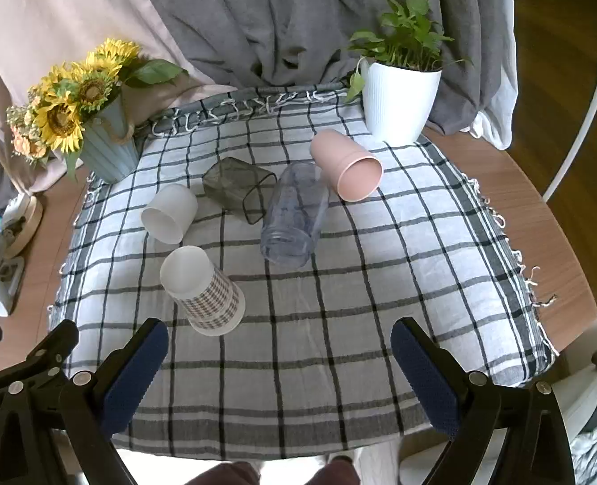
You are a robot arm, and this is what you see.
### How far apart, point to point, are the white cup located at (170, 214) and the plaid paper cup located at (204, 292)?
143 mm.

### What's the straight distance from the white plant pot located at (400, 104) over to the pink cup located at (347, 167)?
177 mm.

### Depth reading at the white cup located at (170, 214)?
322 mm.

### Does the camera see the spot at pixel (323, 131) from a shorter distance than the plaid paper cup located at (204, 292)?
No.

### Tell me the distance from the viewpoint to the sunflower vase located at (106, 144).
388 mm.

